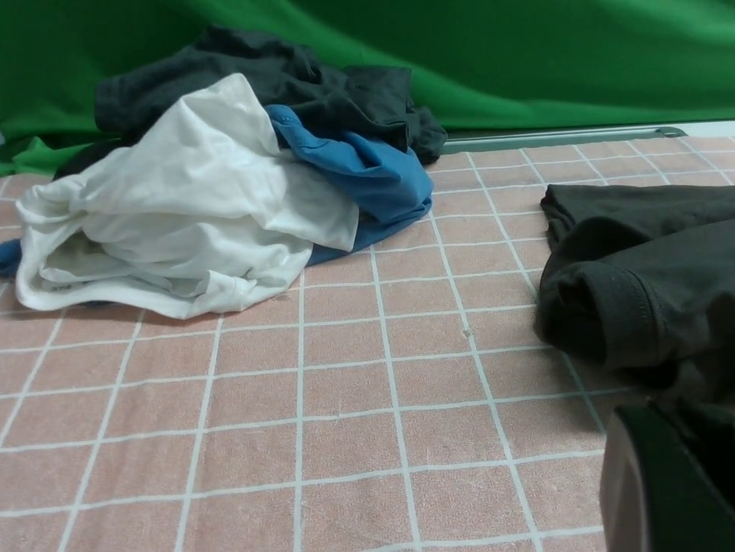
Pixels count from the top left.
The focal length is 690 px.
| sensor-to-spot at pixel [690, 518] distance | 83 mm. |
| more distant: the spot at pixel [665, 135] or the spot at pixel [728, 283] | The spot at pixel [665, 135]. |
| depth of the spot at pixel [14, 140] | 639 mm. |
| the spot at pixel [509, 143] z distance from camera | 628 mm. |
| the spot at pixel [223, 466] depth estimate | 319 mm. |
